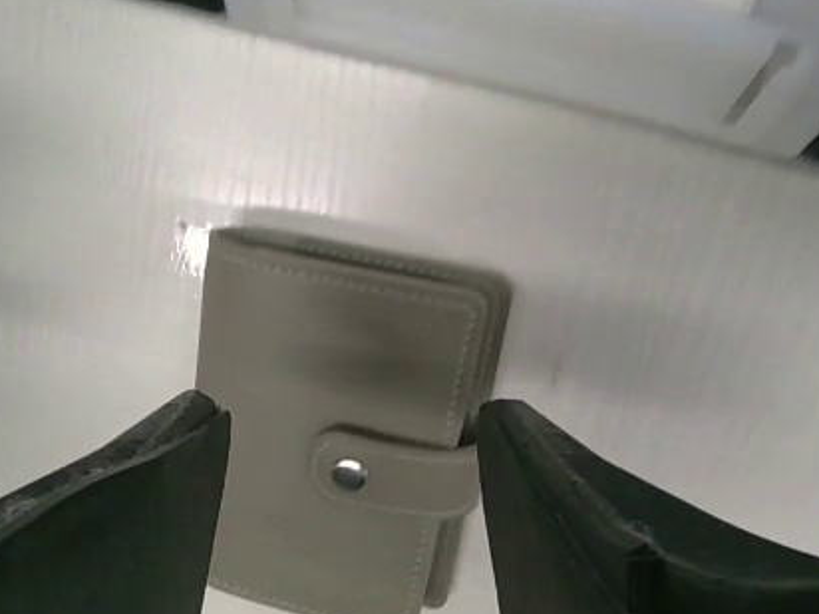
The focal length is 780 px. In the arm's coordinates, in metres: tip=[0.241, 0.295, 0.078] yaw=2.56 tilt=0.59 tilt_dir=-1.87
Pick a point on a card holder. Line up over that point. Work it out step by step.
Card holder: at (348, 358)
Going straight down, the gripper lands at: (388, 336)
Error right in the picture ≈ -0.010 m
Error up in the picture ≈ -0.007 m
Picture right, in the arm's axes = (cos(yaw), sin(yaw)) = (cos(2.56), sin(2.56)) = (-0.836, 0.549)
Picture up, in the arm's axes = (-sin(yaw), cos(yaw)) = (-0.549, -0.836)
Move = error right × picture right + error up × picture up = -0.010 × (-0.836, 0.549) + (-0.007) × (-0.549, -0.836) = (0.012, 0.000) m
Goal = tip + move = (0.241, 0.295) + (0.012, 0.000) = (0.253, 0.295) m
Distance to move = √(0.012² + 0.000²) = 0.012 m
Lined up before moving (within 0.02 m)? 0.012 < 0.02, so yes
